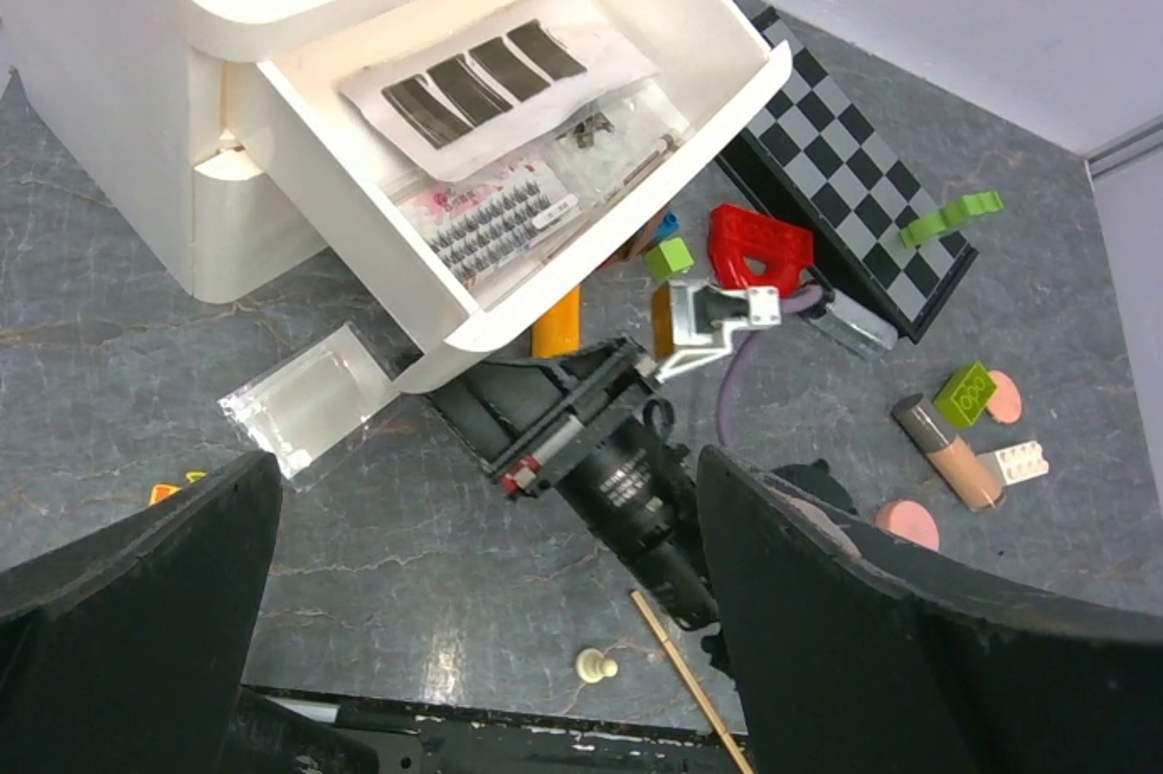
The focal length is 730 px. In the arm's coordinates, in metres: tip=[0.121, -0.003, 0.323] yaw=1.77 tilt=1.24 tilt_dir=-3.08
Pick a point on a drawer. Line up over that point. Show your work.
Drawer: pixel (342, 172)
Going straight down, the gripper lands at: (299, 568)
Error right in the image ≈ -0.020 m, after correcting for the viewing angle (in raw pixels, the point is right of the landing spot)
Error up in the image ≈ 0.129 m
Image right, in the arm's axes = (cos(yaw), sin(yaw)) = (cos(1.77), sin(1.77)) = (-0.198, 0.980)
Image up, in the arm's axes = (-sin(yaw), cos(yaw)) = (-0.980, -0.198)
Move = error right * image right + error up * image up = -0.020 * (-0.198, 0.980) + 0.129 * (-0.980, -0.198) = (-0.122, -0.045) m
New position = tip + move = (0.121, -0.003) + (-0.122, -0.045) = (-0.001, -0.048) m
Distance to move = sqrt((-0.122)^2 + (-0.045)^2) = 0.130 m
Already lined up (within 0.02 m)? 0.130 >= 0.02, so no
